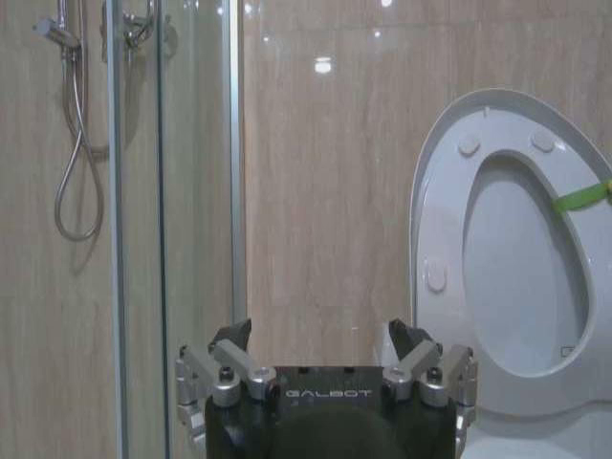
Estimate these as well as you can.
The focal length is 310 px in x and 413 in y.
Seen from the camera, the point at (x=95, y=177) lies at a depth of 0.916 m.
The depth of the point at (x=14, y=386) is 0.943 m.
Relative to the camera, the point at (x=531, y=227) sits at a depth of 0.590 m.
The image puts the point at (x=372, y=271) at a depth of 0.837 m.
The z-distance from the camera to the point at (x=26, y=299) is 0.943 m.
Going straight from the point at (x=531, y=227) to the point at (x=14, y=386) covers 1.419 m.
